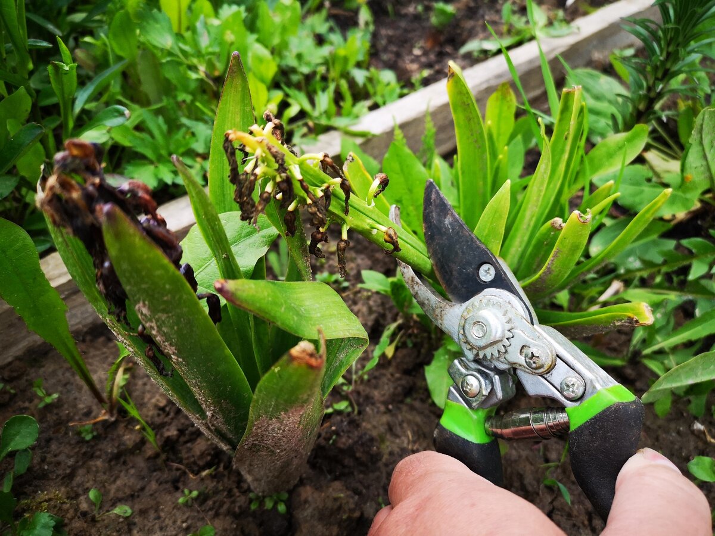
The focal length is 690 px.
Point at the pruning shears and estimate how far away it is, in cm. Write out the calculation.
Location: (512, 358)
Edges: (395, 206), (612, 498)
Span in pixels = sqrt((612 - 395)^2 + (498 - 206)^2) = 364 px
Physical span: about 16.0 cm
Depth = focal length * physical span / span in pixels = 690 * 16.0 / 364 = 30.3 cm
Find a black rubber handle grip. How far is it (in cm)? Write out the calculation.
Location: (604, 451)
Edges: (588, 499), (622, 402)
Span in pixels = sqrt((622 - 588)^2 + (499 - 402)^2) = 103 px
Physical span: about 4.2 cm
Depth = focal length * physical span / span in pixels = 690 * 4.2 / 103 = 28.1 cm
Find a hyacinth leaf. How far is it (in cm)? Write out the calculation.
Location: (171, 326)
Edges: (106, 210), (242, 435)
Span in pixels = sqrt((242 - 106)^2 + (435 - 210)^2) = 263 px
Physical span: about 9.4 cm
Depth = focal length * physical span / span in pixels = 690 * 9.4 / 263 = 24.7 cm
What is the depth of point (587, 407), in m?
0.286
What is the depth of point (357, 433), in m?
0.393
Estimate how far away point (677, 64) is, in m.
0.411
